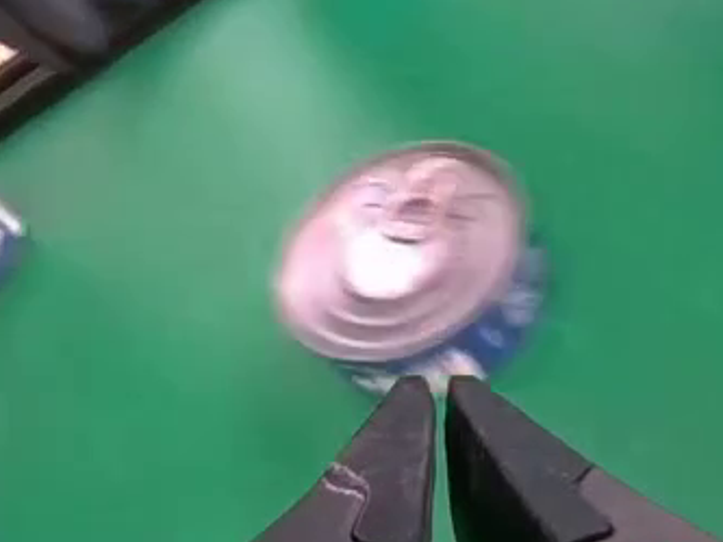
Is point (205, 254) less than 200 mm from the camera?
no
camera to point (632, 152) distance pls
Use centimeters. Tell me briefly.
Seen from the camera, point (632, 152) lies at a depth of 24.7 cm.
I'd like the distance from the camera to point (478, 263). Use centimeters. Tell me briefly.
The distance from the camera to point (478, 263) is 21.0 cm.
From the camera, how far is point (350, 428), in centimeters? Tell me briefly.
Measured from the camera, point (350, 428) is 23.3 cm away.
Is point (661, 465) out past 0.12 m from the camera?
yes
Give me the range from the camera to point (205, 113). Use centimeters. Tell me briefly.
Measured from the camera, point (205, 113) is 39.5 cm away.
